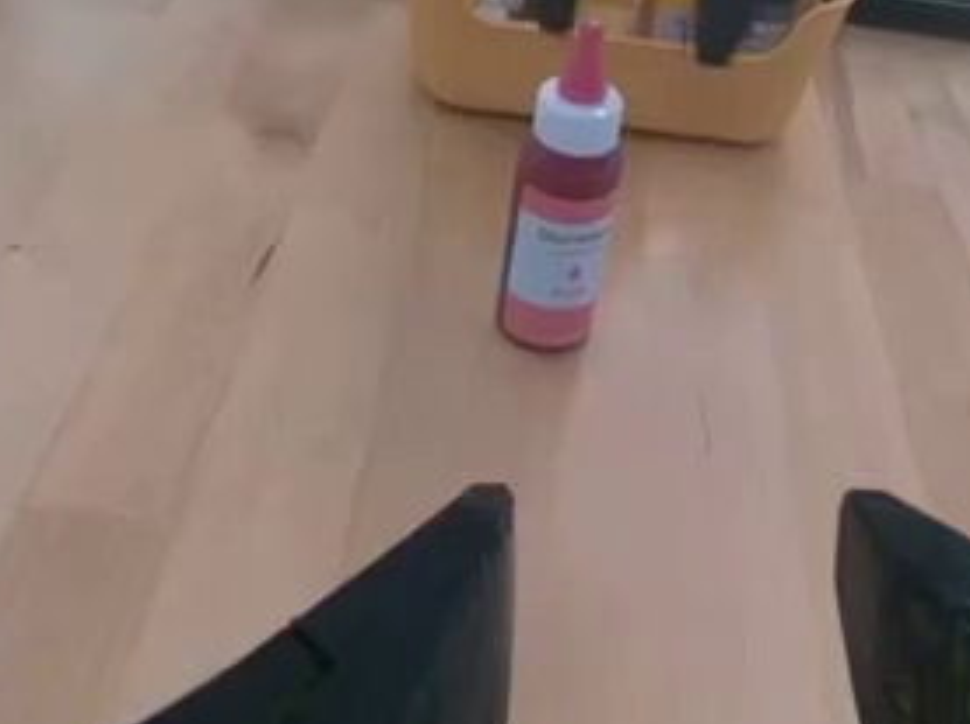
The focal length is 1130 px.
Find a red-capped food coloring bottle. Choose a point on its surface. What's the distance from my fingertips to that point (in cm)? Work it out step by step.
Where the fingertips would meet: pixel (683, 556), depth ≈ 10.9 cm
Red-capped food coloring bottle: pixel (569, 159), depth ≈ 36.1 cm
Forward = object depth - fingertip depth = 36.1 - 10.9 = 25.2 cm
Right of the fingertips ≈ -1.2 cm
Down from the fingertips ≈ -8.4 cm
Straight-line distance = √(forward² + right² + down²) = √(25.2² + (-1.2)² + (-8.4)²) = 26.6 cm
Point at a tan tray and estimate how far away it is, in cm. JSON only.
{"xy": [485, 61], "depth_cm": 49.3}
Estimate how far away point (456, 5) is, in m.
0.476
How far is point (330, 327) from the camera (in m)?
0.403
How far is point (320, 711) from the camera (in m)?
0.064
